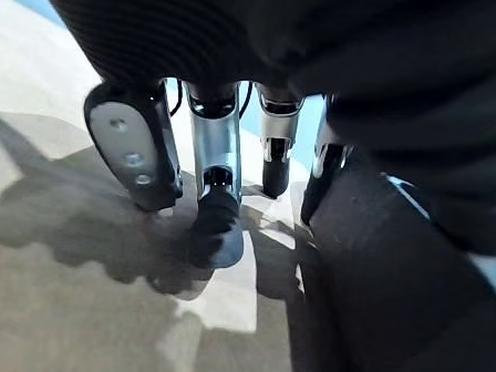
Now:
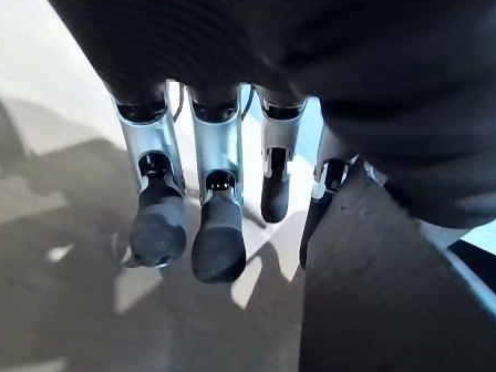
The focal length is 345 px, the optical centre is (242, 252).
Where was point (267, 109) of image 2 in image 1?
on the gripper
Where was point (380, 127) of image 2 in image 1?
on the gripper
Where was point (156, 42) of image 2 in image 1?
on the gripper
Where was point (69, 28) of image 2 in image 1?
on the gripper
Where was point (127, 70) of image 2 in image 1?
on the gripper
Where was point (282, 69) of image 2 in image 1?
on the gripper
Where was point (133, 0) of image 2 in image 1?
on the gripper
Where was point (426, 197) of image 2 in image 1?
on the gripper
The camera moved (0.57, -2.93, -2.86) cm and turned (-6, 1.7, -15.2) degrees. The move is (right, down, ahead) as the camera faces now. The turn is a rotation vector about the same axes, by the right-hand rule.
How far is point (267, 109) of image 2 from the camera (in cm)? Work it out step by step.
Match in image 1: it moves with the camera, so can't triangulate
Depth by eye ≈ 13.6 cm
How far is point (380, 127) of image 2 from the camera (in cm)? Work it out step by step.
Match in image 1: it moves with the camera, so can't triangulate
Depth by eye ≈ 6.3 cm
